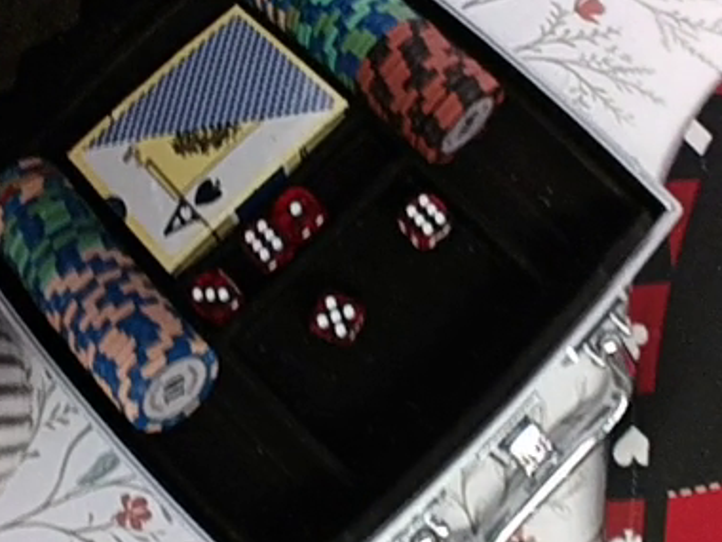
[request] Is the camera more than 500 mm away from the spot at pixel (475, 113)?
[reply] nope
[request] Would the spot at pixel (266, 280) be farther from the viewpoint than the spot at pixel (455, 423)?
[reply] yep
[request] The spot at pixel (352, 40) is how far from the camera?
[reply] approximately 221 mm
